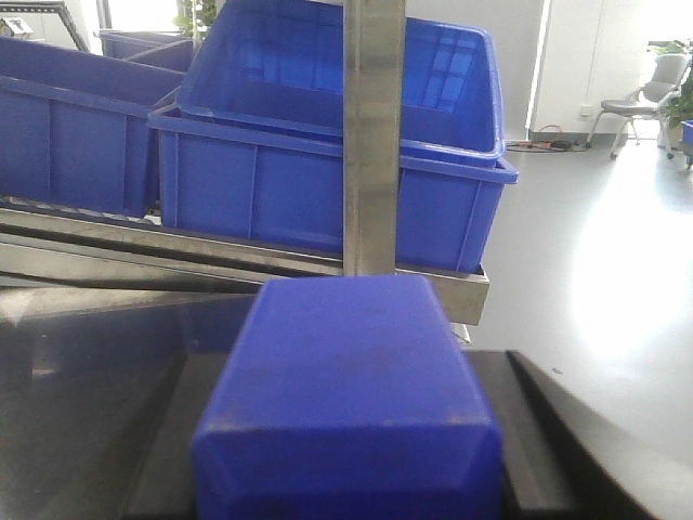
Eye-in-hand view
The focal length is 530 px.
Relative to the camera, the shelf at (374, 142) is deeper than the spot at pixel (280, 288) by 52.3 centimetres.
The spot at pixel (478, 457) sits 7.1 centimetres from the camera.
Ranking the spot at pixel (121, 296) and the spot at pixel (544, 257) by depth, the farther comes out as the spot at pixel (544, 257).
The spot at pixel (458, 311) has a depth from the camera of 75.2 centimetres.
